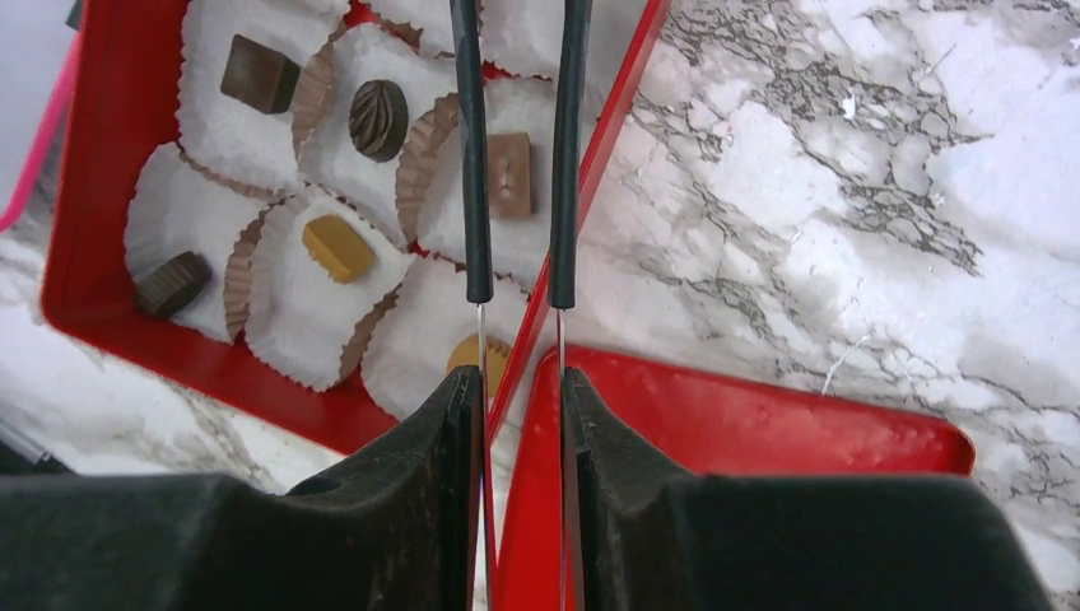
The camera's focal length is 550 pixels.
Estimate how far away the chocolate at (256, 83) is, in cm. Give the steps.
Actual size ≈ 2.6 cm
Opposite edges: (247, 105), (271, 50)
Apparent size = √((271 - 247)² + (105 - 50)²) = 60 px
Depth = focal length · actual size / apparent size = 550 · 2.6 / 60 = 23.8 cm
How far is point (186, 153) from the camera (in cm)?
25.5
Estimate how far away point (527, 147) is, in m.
0.233
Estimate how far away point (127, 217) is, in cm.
25.4
